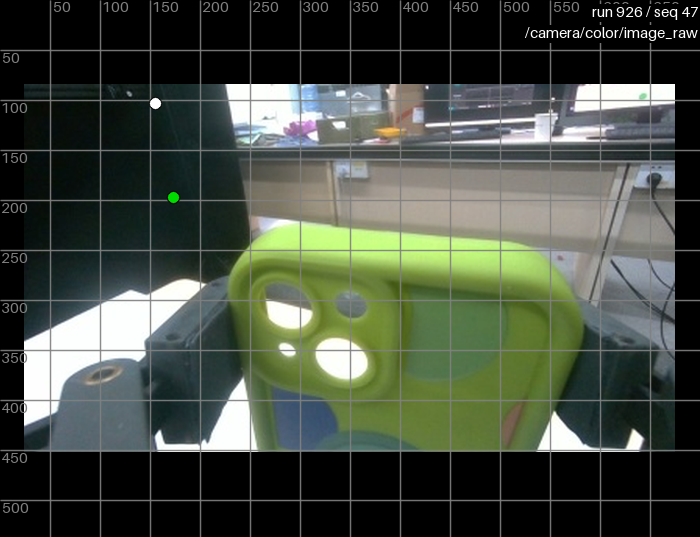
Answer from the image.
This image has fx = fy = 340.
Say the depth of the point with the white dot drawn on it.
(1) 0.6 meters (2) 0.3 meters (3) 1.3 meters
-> 3
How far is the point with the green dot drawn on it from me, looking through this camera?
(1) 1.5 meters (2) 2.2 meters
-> 1
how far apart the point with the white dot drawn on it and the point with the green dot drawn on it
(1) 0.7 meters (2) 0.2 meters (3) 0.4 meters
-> 3
